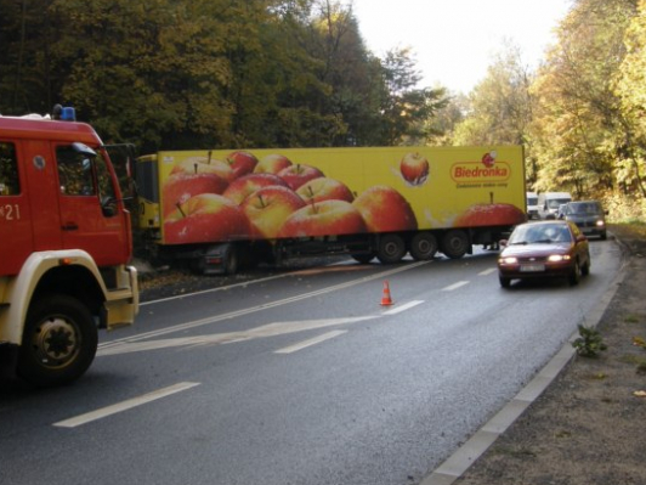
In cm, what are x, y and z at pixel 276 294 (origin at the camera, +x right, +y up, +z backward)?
(-110, -122, -1735)

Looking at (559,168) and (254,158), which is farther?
(559,168)

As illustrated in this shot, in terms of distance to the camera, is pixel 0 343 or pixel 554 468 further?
pixel 0 343

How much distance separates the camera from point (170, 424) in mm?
6591

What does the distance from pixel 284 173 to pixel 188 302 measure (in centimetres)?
846

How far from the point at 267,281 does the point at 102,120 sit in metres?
7.32

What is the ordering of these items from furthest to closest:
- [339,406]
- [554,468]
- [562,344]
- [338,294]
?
1. [338,294]
2. [562,344]
3. [339,406]
4. [554,468]

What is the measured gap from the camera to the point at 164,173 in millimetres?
22111

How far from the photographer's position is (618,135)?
43185mm

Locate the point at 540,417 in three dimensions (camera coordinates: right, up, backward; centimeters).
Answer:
(185, -148, -642)

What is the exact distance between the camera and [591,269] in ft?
67.7

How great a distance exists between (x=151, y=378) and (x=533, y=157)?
6254 centimetres

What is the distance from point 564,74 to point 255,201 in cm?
3060

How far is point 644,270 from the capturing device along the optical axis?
756 inches

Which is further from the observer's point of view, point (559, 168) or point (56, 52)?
point (559, 168)

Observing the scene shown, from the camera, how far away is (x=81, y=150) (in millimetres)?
8499

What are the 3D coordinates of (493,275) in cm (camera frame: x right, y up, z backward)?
(455, -87, -2007)

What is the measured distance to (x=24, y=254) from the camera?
776 cm

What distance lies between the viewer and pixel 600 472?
5.08 meters

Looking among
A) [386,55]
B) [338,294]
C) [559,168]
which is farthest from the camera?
[559,168]

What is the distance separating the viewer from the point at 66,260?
7970 mm

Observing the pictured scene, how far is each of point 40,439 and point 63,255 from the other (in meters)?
2.38

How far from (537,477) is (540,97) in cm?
5982
